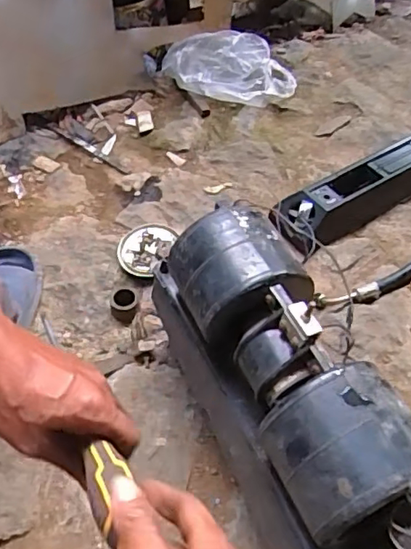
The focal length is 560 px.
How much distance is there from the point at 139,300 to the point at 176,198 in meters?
0.223

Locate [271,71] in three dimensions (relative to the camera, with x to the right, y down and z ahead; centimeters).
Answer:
(14.8, -45.3, 121.7)

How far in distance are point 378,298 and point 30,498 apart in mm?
550

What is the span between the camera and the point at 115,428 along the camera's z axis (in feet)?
1.329

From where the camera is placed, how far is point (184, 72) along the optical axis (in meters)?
1.175

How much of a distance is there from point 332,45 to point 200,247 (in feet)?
3.242

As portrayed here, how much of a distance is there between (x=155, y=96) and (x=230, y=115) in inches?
7.19

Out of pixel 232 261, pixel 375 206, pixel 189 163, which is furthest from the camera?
pixel 189 163

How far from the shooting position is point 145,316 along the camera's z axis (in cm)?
85.2

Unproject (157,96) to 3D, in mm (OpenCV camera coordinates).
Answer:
(-108, -396, 1218)

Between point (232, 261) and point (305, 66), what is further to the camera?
point (305, 66)

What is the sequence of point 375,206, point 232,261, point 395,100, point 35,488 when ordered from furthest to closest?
point 395,100 → point 375,206 → point 35,488 → point 232,261

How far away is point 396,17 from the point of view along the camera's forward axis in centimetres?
140.2

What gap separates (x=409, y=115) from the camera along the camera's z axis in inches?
45.90

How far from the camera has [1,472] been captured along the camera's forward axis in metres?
0.712

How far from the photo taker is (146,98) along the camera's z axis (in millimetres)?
1208

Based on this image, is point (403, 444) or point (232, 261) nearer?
point (403, 444)

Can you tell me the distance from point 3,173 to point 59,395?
2.477 feet

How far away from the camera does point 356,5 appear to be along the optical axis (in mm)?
1392

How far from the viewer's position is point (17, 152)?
3.532 ft

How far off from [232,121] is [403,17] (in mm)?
634

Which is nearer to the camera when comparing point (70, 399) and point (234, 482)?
point (70, 399)

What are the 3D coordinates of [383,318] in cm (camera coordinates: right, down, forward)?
(26.5, 6.4, 84.9)
